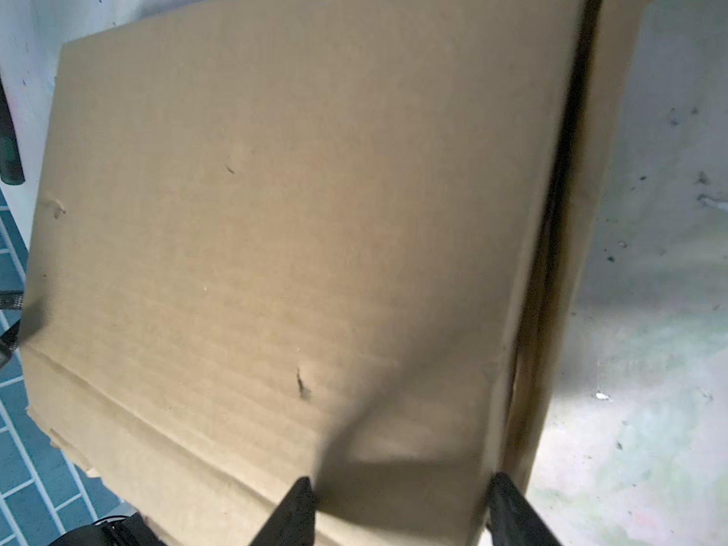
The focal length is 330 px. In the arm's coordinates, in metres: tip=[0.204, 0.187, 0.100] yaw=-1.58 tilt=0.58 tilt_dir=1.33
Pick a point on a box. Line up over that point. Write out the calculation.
Box: at (277, 227)
Going straight down, the gripper lands at: (394, 492)
Offset right in the picture ≈ -0.047 m
Offset up in the picture ≈ 0.066 m
Picture right, in the arm's axes = (cos(yaw), sin(yaw)) = (cos(-1.58), sin(-1.58)) = (-0.009, -1.000)
Picture up, in the arm's axes = (-sin(yaw), cos(yaw)) = (1.000, -0.009)
Move = offset right × picture right + offset up × picture up = -0.047 × (-0.009, -1.000) + 0.066 × (1.000, -0.009) = (0.066, 0.046) m
New position = tip + move = (0.204, 0.187) + (0.066, 0.046) = (0.270, 0.233) m
Distance to move = √(0.066² + 0.046²) = 0.080 m
Already lined up (within 0.02 m)? 0.080 ≥ 0.02, so no
